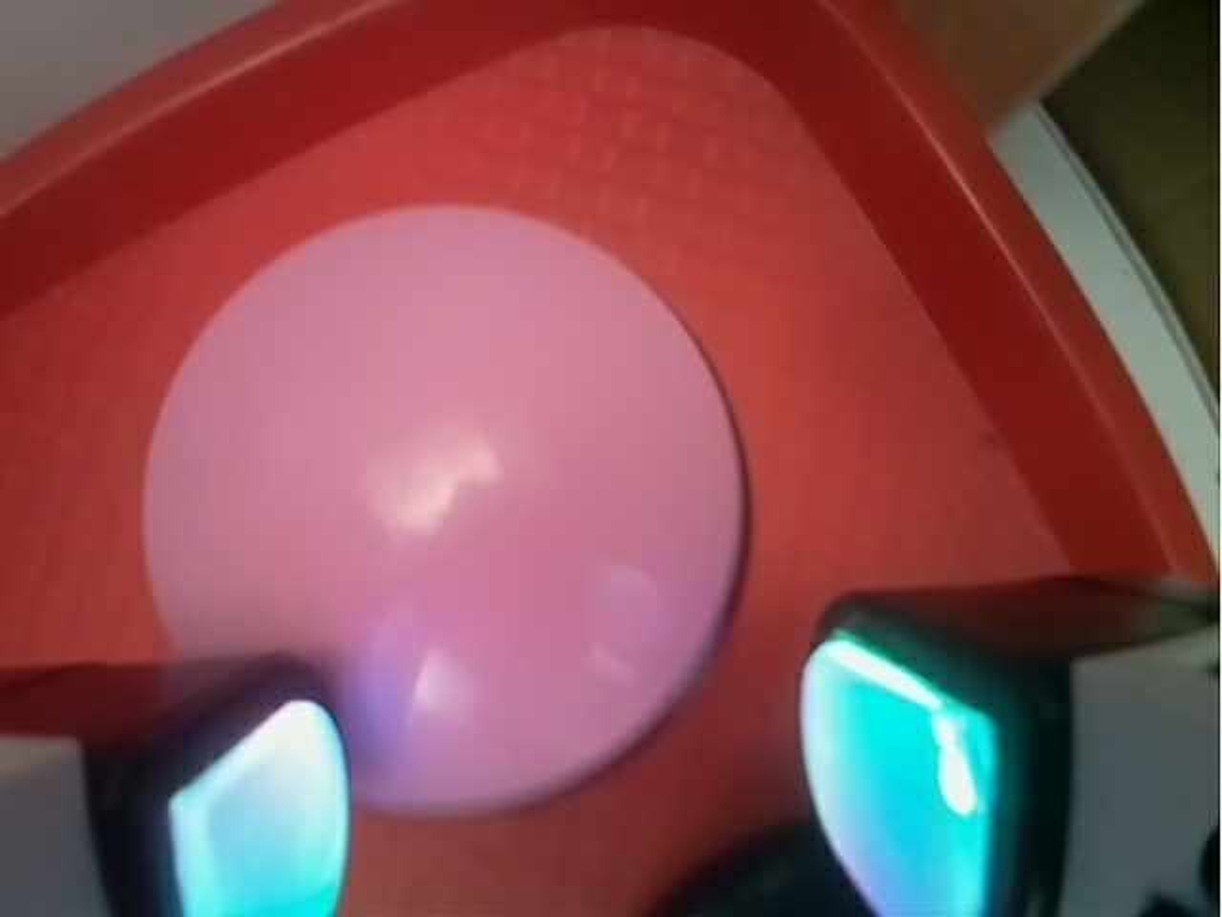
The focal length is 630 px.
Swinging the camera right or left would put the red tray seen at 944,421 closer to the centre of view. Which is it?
Right

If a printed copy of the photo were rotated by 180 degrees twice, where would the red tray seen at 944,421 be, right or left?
Right

